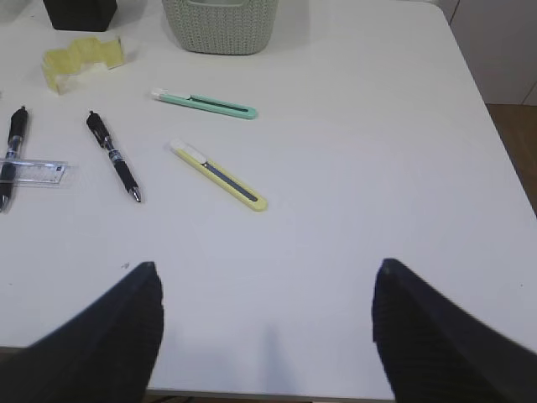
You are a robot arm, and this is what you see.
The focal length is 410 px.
**Question:** Project the fingertip-to-pen seen at (96, 125) vector onto the approach axis: how long is it? Tell me briefly.
**Answer:** Roughly 347 millimetres ahead of the tips.

**Question:** Relative to my fingertips, how far to the side is the pen seen at (96, 125)? Answer in a sentence.
**Answer:** It's 180 millimetres left.

